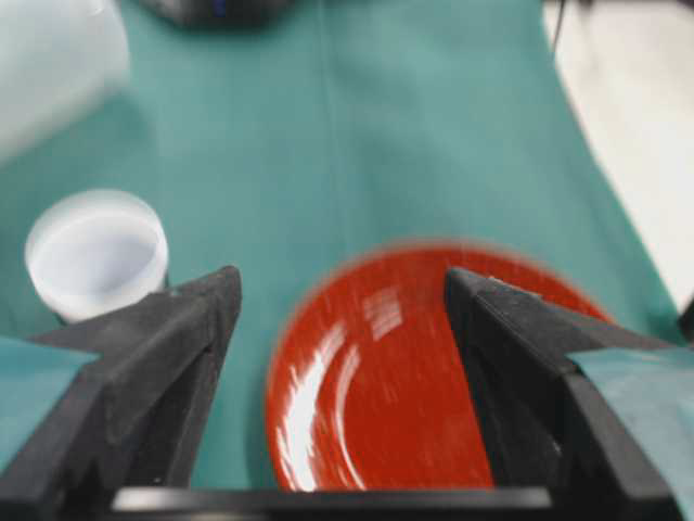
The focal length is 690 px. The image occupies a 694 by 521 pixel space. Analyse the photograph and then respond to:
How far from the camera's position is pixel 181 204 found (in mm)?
550

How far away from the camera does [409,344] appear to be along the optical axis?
1.584 feet

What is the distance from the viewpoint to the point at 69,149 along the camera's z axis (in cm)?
57.8

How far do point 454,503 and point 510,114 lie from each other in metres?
0.606

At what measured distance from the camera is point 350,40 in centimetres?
68.6

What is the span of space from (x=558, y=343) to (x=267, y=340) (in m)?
0.396

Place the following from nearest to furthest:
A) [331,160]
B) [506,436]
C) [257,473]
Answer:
[506,436] → [257,473] → [331,160]

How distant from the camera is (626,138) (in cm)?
64.3

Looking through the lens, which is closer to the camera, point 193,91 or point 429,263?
point 429,263

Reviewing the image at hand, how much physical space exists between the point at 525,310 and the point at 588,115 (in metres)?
0.607

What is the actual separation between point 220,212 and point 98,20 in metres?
0.194

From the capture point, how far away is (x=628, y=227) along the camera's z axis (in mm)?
565

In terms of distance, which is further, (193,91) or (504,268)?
(193,91)

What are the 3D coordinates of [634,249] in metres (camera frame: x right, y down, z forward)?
(0.237, -0.005, 0.551)

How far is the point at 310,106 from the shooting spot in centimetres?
62.7

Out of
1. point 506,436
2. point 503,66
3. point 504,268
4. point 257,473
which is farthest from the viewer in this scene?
point 503,66

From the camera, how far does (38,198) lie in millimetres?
545

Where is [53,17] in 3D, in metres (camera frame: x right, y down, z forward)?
(-0.228, -0.190, 0.549)

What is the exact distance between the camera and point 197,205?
551 mm

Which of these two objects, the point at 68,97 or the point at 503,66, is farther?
the point at 503,66

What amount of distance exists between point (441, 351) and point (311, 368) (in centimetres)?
9.2

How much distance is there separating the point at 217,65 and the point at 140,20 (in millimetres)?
103

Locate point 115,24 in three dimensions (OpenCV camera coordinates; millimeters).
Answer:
(-189, -195, 582)
